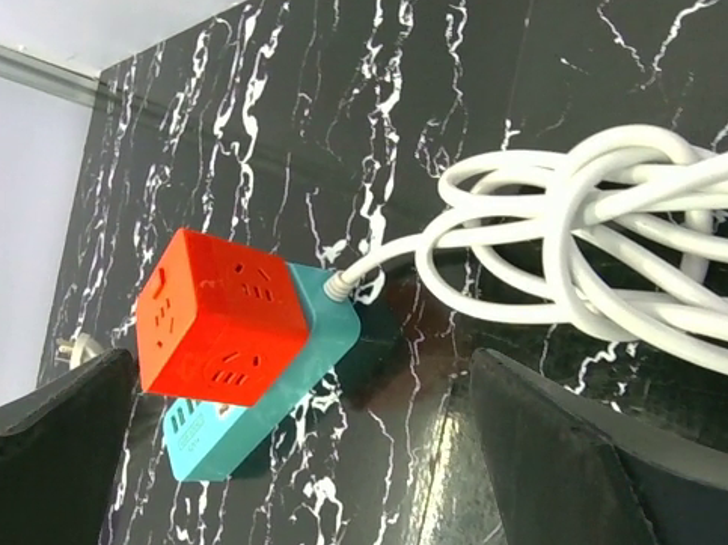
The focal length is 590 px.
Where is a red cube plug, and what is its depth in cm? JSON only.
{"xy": [220, 322], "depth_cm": 25.2}
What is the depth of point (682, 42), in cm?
20.6
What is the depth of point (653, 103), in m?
0.210
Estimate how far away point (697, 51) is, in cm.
20.2
